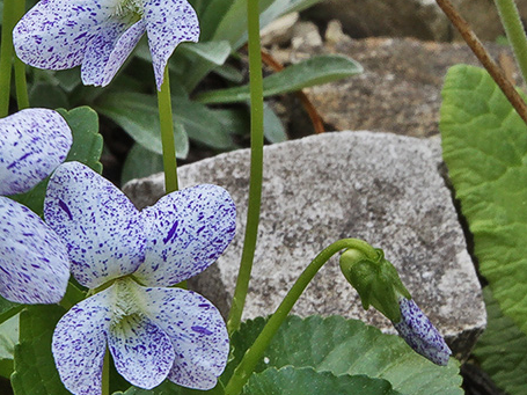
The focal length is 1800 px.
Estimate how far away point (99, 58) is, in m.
0.258
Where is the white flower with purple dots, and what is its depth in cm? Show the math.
Position in the image: (138, 283)
Edges: (110, 183), (154, 385)
Size in the image = sqrt((154 - 110)^2 + (385 - 183)^2) = 207 px
True size: about 2.8 cm
Distance from the camera = focal length * true size / size in the image = 1800 * 2.8 / 207 = 24.3 cm
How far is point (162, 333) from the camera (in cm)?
25.2
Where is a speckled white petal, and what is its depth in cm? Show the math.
Position in the image: (94, 225)
Edges: (61, 165), (122, 275)
Size in the image = sqrt((122 - 61)^2 + (275 - 165)^2) = 126 px
True size: about 1.7 cm
Distance from the camera = focal length * true size / size in the image = 1800 * 1.7 / 126 = 24.3 cm
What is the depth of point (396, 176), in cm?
39.6
